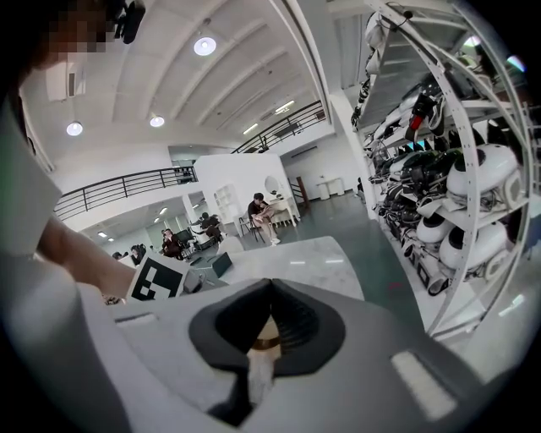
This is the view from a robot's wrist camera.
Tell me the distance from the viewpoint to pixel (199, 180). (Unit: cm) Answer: Looks like 523 cm.
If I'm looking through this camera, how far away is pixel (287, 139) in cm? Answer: The depth is 460 cm.
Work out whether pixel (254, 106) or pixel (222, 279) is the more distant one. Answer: It's pixel (254, 106).
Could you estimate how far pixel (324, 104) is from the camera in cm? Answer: About 250 cm.
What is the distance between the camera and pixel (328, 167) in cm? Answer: Looks like 518 cm.
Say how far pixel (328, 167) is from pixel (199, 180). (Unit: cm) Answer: Somewhere around 579 cm.
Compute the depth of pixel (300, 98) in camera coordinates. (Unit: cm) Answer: Maybe 576 cm.
